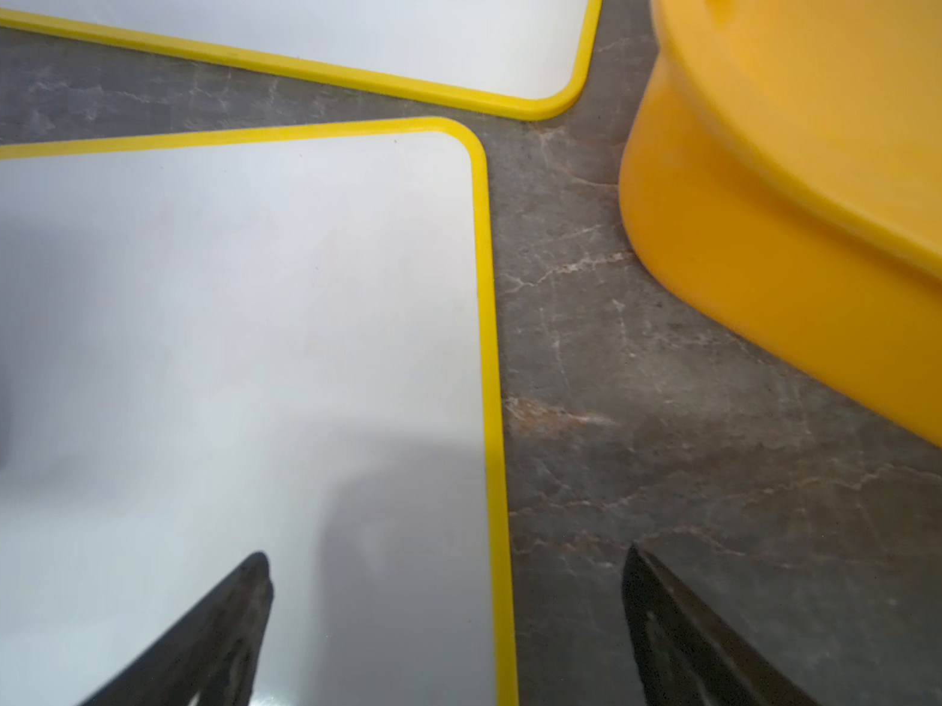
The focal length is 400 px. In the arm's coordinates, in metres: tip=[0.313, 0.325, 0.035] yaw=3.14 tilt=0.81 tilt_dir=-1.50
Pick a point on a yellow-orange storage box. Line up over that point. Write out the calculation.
Yellow-orange storage box: pixel (831, 186)
Spot straight below the gripper: (453, 566)
Error right in the picture ≈ 0.066 m
Error up in the picture ≈ 0.061 m
Picture right, in the arm's axes = (cos(yaw), sin(yaw)) = (cos(3.14), sin(3.14)) = (-1.000, 0.002)
Picture up, in the arm's axes = (-sin(yaw), cos(yaw)) = (-0.002, -1.000)
Move = error right × picture right + error up × picture up = 0.066 × (-1.000, 0.002) + 0.061 × (-0.002, -1.000) = (-0.066, -0.061) m
New position = tip + move = (0.313, 0.325) + (-0.066, -0.061) = (0.247, 0.264) m
Length of the move = √((-0.066)² + (-0.061)²) = 0.090 m
Lined up already (within 0.02 m)? 0.090 ≥ 0.02, so no
